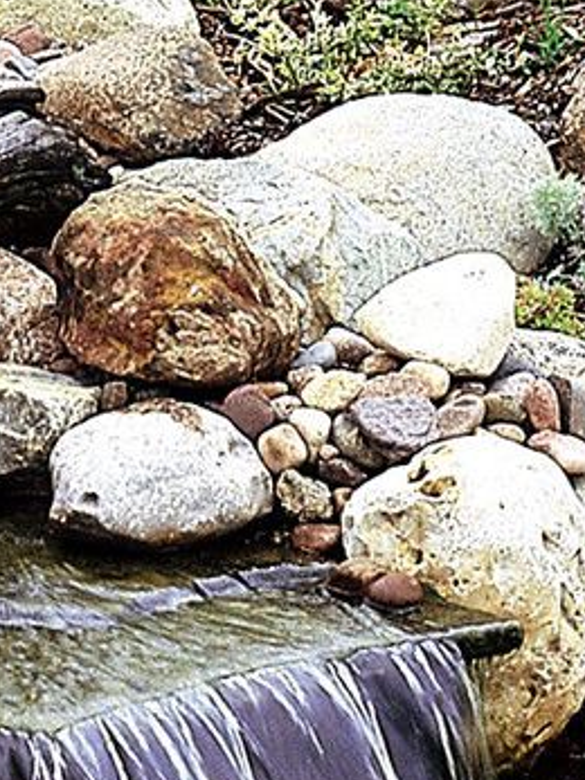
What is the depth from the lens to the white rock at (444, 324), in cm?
565.2
